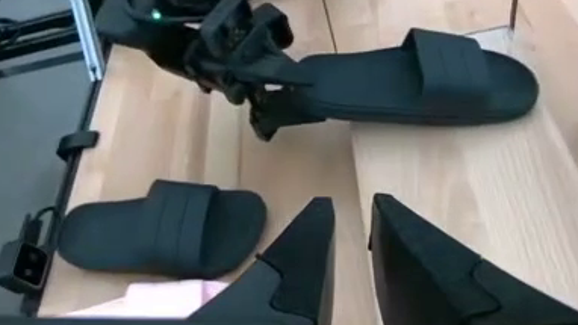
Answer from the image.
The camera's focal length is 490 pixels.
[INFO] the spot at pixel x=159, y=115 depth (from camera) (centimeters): 67.4
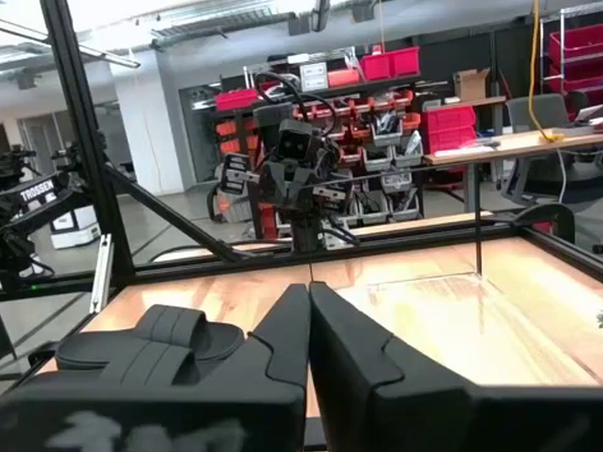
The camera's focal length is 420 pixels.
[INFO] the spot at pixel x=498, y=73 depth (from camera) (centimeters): 473.0
